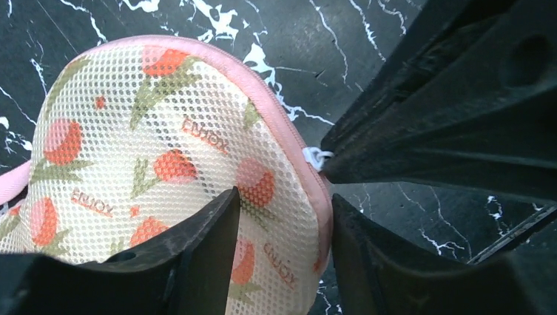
(1) Find the depth of pixel [92, 193]. In centimetres, please. Format: JSON
Solution: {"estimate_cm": 16.0}
(2) depth from camera for pixel [527, 117]
In centimetres, please. Format: JSON
Solution: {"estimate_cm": 7.7}
(3) Need the camera-distance difference: pixel [340, 43] minus pixel [43, 222]. In centimetres, please. Format: JSON
Solution: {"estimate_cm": 7.1}
(4) From the camera's point of view, is pixel [294, 6] more than 10 centimetres away? Format: JSON
Solution: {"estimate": true}
